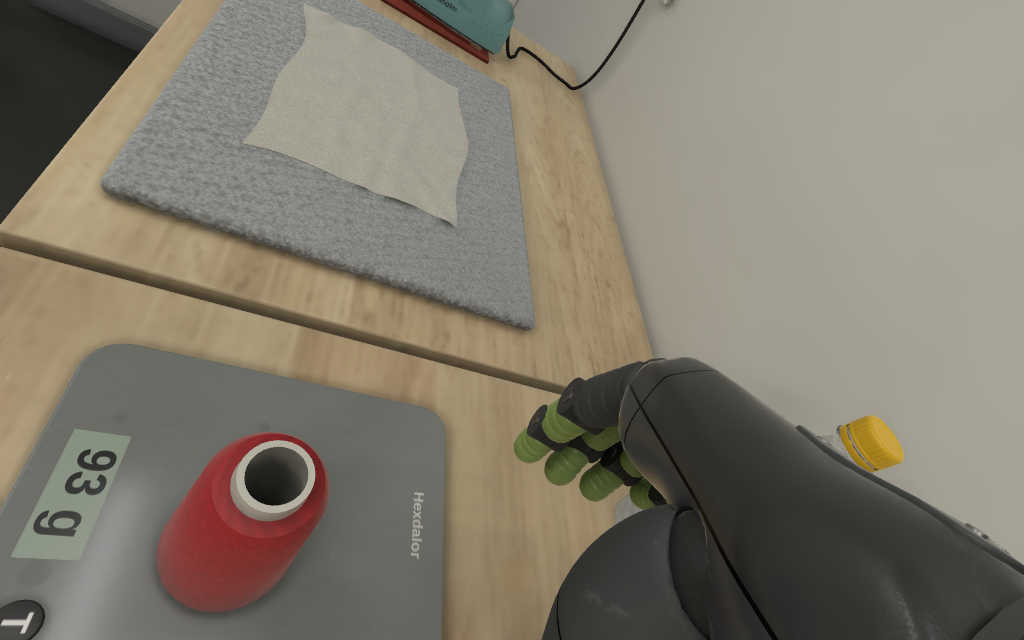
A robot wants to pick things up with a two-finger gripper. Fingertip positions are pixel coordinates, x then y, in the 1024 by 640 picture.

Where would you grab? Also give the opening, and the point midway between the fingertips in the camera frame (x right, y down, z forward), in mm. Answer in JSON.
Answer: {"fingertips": [[168, 470], [329, 548]], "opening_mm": 70, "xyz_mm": [-104, 77, 200]}

